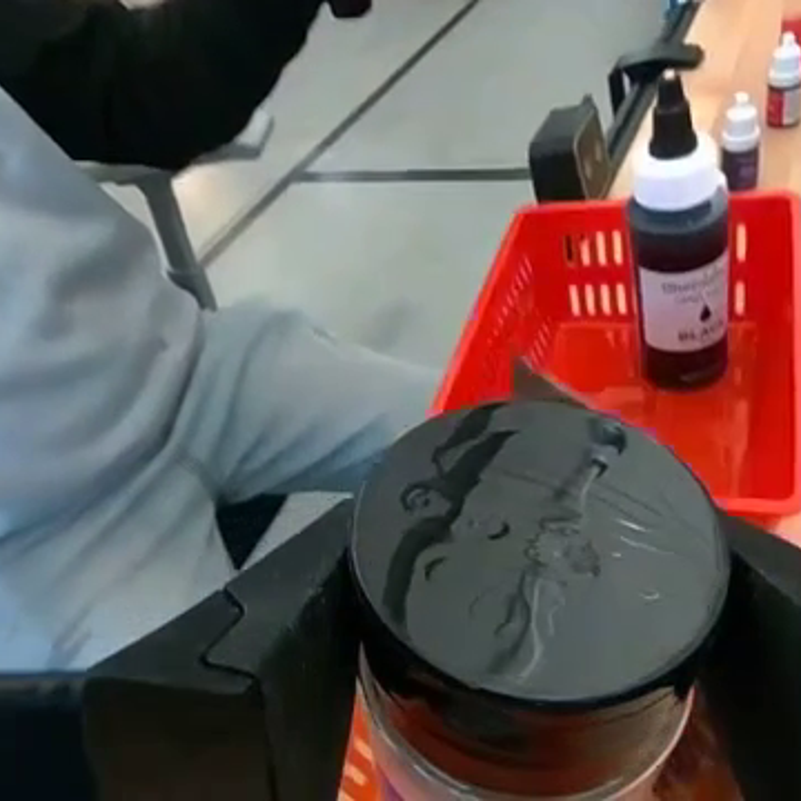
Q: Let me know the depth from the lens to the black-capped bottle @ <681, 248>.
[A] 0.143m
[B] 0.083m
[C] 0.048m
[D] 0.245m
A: [D]
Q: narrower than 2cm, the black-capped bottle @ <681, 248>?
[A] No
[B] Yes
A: [A]
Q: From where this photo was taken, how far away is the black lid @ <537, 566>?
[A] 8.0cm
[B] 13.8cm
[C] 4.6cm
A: [A]
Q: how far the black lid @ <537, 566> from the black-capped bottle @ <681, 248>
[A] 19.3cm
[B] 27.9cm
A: [A]
